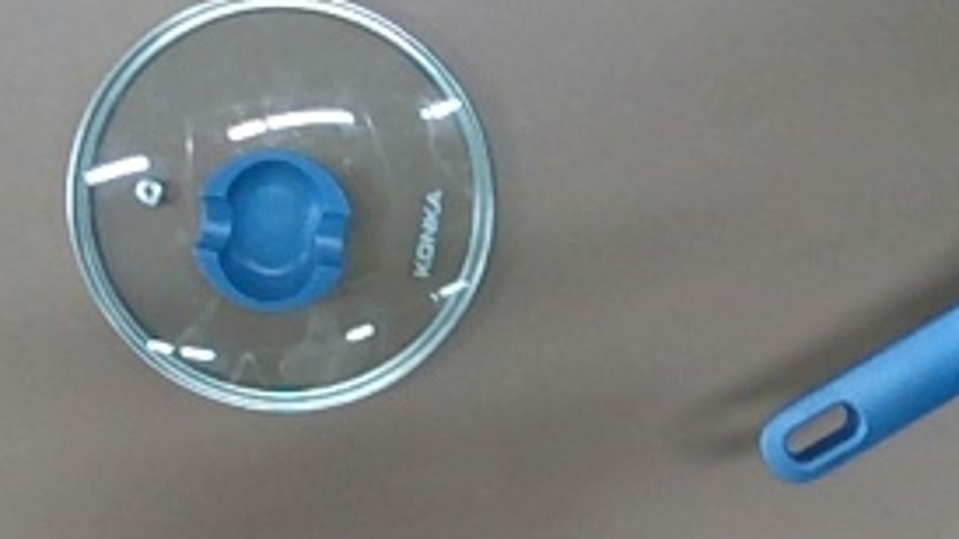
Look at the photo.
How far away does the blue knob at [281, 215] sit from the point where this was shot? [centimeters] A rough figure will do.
Approximately 51 cm

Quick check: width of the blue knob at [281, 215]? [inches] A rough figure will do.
Approximately 2 in

